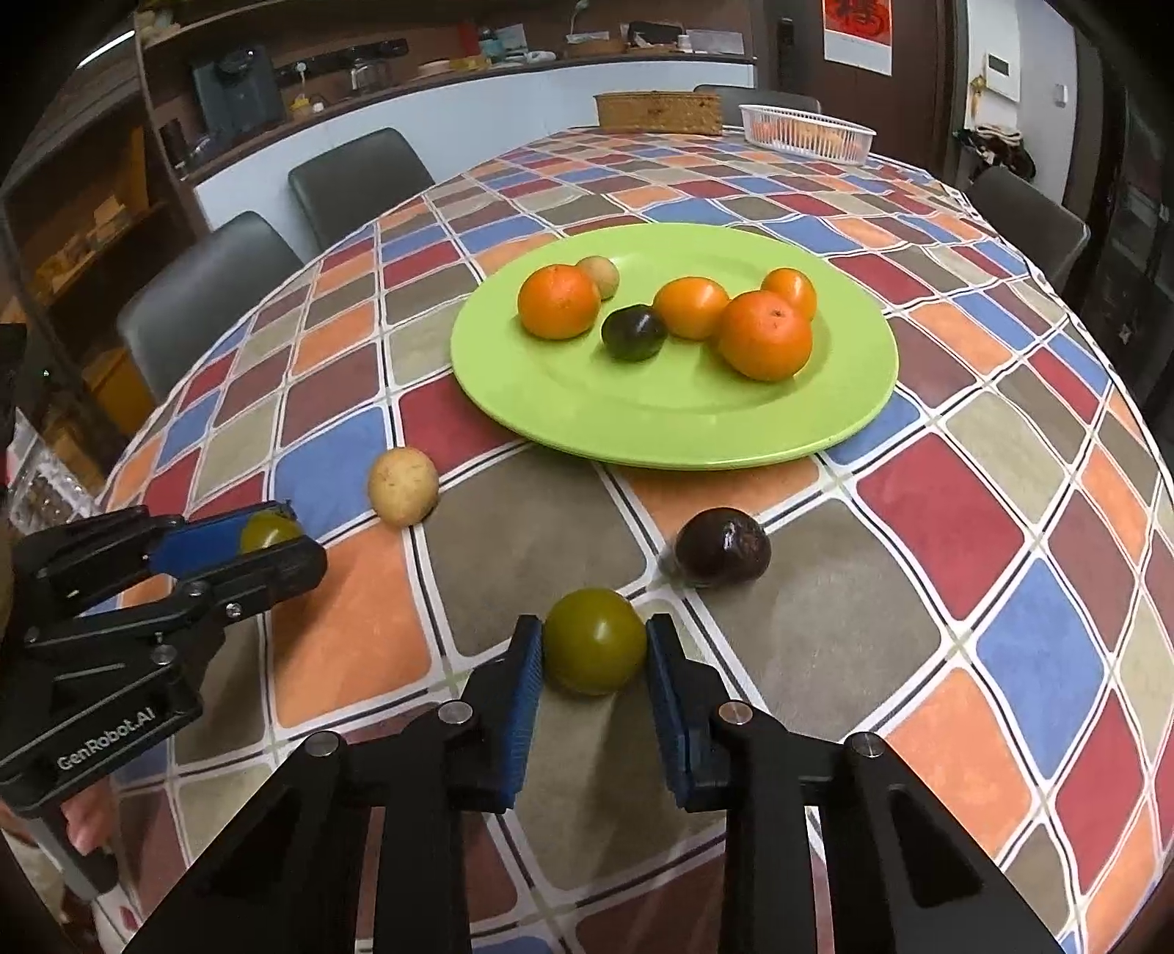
Q1. From the camera's viewpoint, should the dark wrinkled fruit at pixel x=723, y=547 be moved left or right to close the sideways gap to the tan round fruit at pixel x=402, y=486?
[a] right
[b] left
A1. [b]

Q2. Using screen coordinates where y increases downward, is the dy needed to move a cursor from the small tan fruit at pixel x=600, y=276 to the tan round fruit at pixel x=402, y=486 negative or positive?
[a] negative
[b] positive
A2. [b]

Q3. Which is nearer the right edge of the frame, the dark wrinkled fruit at pixel x=723, y=547 or the tan round fruit at pixel x=402, y=486?
[a] the dark wrinkled fruit
[b] the tan round fruit
A3. [a]

Q4. Reading the image from its top edge downward, does the tan round fruit at pixel x=402, y=486 come after the dark plum?
[a] yes
[b] no
A4. [a]

